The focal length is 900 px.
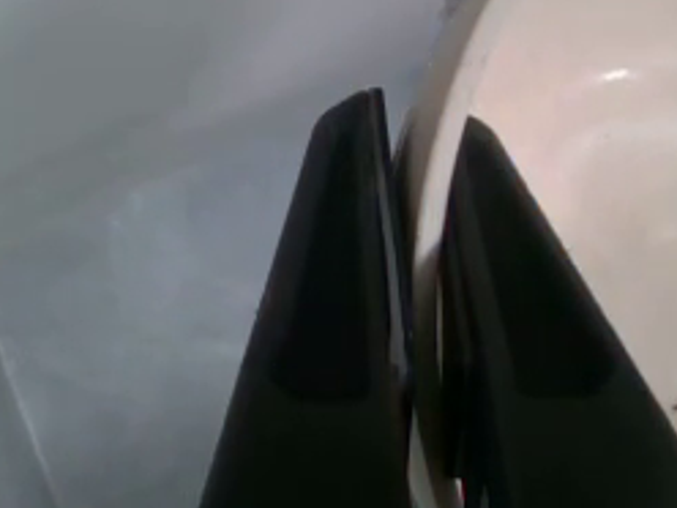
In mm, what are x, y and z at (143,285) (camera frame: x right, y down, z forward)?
(-155, 24, 712)

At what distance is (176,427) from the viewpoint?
715 millimetres

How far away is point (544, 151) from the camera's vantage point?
15.3 cm

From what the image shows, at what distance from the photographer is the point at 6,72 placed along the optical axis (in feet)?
1.074

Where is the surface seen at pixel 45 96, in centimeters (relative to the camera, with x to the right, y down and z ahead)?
(-12.6, -6.7, 37.6)

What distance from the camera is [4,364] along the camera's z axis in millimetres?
714

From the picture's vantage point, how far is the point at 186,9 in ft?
1.122

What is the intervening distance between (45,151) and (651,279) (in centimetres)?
36.8

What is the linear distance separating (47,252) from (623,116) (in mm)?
618

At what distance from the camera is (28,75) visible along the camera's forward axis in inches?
13.41

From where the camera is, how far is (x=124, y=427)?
2.339 feet

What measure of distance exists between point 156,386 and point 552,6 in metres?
0.619

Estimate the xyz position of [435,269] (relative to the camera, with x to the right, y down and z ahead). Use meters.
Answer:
(0.010, 0.001, 0.095)

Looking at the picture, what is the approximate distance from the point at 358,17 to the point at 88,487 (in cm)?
44.5

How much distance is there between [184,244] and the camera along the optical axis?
2.338ft

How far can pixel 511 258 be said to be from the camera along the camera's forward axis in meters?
0.089
